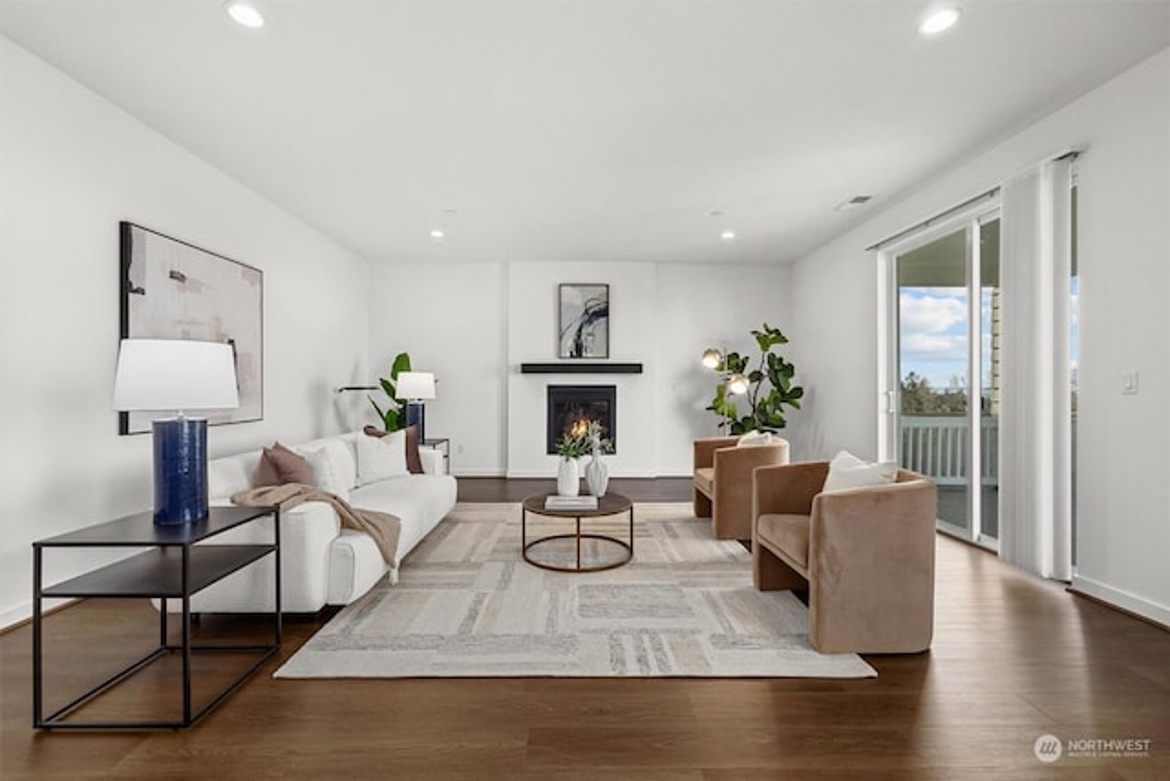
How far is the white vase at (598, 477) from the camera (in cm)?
390.4
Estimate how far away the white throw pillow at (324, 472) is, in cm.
352.5
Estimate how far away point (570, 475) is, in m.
3.85
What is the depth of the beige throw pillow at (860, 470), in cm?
275.6
